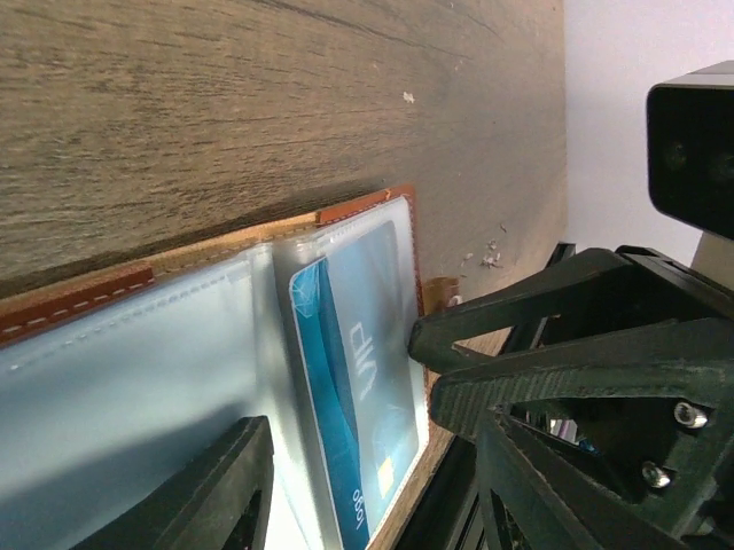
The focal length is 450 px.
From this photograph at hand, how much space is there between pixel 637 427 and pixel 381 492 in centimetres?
7.5

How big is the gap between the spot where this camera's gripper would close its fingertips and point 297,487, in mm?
24

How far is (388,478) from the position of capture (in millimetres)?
135

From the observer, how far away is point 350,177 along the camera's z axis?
13.6 centimetres

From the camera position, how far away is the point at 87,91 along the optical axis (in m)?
0.069

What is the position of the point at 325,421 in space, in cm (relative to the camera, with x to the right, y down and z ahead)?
(-1.1, 3.4, 10.7)

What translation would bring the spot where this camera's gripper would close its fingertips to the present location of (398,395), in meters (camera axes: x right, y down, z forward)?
(0.008, 0.002, 0.045)

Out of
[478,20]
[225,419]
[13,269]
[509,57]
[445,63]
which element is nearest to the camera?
[13,269]

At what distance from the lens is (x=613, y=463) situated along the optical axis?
0.434 feet

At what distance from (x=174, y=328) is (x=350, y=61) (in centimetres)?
9.9

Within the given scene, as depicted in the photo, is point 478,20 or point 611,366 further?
point 478,20

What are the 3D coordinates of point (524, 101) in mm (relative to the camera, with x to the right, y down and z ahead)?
(120, -139, 349)

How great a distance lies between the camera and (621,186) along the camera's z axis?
1.971 ft

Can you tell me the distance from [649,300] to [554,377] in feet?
0.190

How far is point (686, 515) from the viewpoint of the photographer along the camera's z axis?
0.118 meters

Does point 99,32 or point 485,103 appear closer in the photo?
point 99,32

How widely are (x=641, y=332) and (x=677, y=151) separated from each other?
5.8cm

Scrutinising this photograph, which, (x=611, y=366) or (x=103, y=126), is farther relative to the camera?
(x=611, y=366)

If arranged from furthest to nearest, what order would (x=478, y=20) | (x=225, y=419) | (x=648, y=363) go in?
(x=478, y=20) → (x=648, y=363) → (x=225, y=419)

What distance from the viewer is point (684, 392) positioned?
107 mm

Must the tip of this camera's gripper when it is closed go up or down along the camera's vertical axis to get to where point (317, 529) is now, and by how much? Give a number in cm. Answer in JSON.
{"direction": "down", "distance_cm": 2.8}

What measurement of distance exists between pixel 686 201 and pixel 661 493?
0.279 feet

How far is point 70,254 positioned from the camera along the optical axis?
68mm

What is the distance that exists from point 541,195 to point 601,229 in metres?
0.262

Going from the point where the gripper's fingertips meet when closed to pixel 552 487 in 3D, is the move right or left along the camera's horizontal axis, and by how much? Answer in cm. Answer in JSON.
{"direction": "right", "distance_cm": 2.4}

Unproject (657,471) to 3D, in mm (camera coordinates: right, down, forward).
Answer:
(77, 52, 120)

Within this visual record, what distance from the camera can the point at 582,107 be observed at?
0.590m
